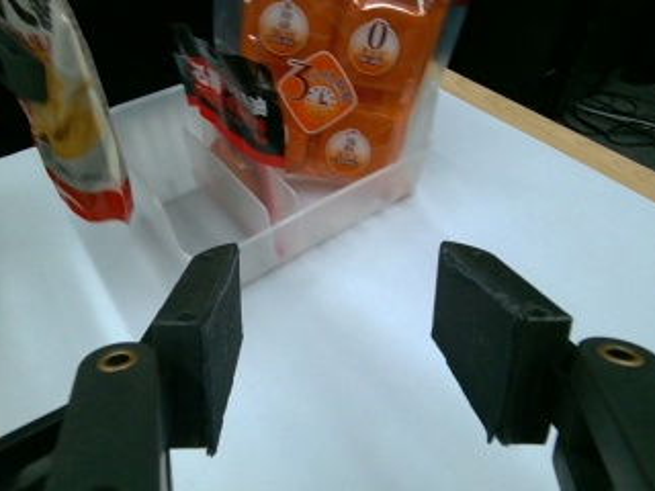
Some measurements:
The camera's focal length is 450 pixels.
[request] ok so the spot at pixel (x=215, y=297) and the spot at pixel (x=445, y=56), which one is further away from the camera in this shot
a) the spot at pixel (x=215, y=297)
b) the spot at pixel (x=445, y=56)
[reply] b
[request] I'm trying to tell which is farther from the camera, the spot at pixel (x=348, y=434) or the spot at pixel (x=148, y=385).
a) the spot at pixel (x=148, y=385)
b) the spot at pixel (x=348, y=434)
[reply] b
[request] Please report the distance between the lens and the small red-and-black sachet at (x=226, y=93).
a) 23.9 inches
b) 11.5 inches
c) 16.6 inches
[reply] b
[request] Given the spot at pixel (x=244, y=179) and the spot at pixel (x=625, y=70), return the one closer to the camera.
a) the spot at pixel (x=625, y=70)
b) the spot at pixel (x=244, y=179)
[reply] b
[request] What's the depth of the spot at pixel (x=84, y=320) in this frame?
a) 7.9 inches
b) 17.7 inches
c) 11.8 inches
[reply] c
